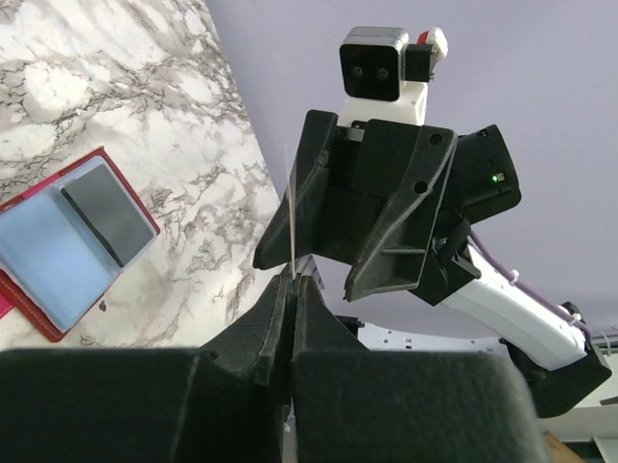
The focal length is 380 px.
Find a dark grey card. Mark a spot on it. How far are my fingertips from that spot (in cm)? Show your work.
Where the fingertips would meet: pixel (295, 284), depth ≈ 14.9 cm
Dark grey card: pixel (106, 212), depth ≈ 34.5 cm
Forward = object depth − fingertip depth = 34.5 − 14.9 = 19.6 cm
Right of the fingertips ≈ -18.2 cm
Down from the fingertips ≈ -4.0 cm
Distance = √(forward² + right² + down²) = √(19.6² + (-18.2)² + (-4.0)²) = 27.0 cm
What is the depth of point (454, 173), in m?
0.30
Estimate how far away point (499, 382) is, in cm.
3.2
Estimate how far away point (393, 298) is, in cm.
82.3
